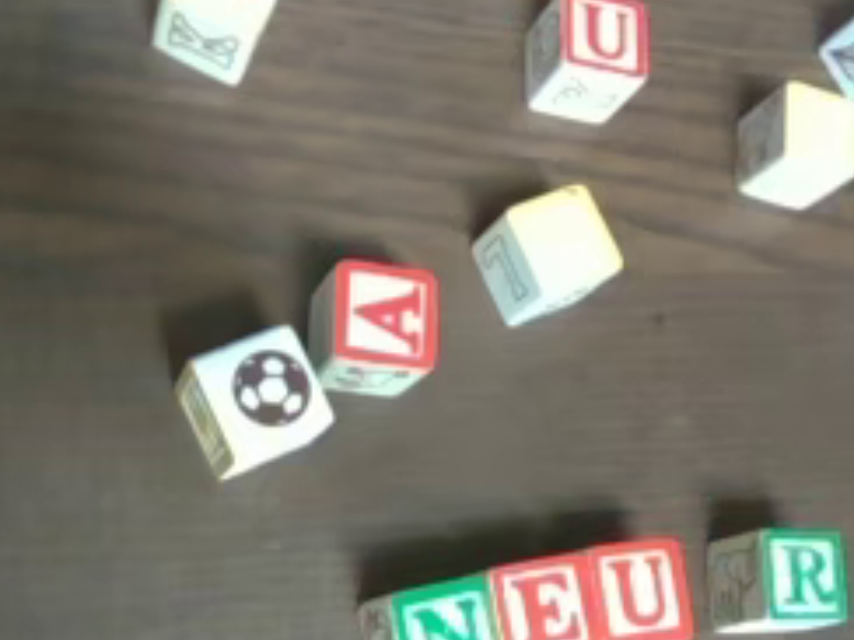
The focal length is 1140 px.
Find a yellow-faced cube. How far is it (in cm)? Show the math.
Position in the image: (799, 131)
Endpoints: (798, 82), (798, 208)
Size in the image = 208 - 82 = 126 px
Physical size ≈ 4.3 cm
Distance from the camera = focal length * physical size / size in the image = 1140 * 4.3 / 126 = 38.9 cm
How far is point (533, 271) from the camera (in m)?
0.338
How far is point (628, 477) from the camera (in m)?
0.369
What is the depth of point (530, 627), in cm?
31.4
